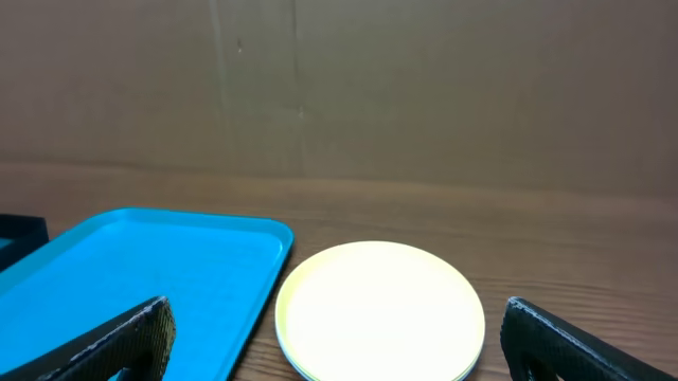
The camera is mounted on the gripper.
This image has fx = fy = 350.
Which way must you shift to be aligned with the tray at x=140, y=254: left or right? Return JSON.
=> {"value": "left"}
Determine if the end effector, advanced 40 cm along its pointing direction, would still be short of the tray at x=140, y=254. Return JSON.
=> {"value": false}
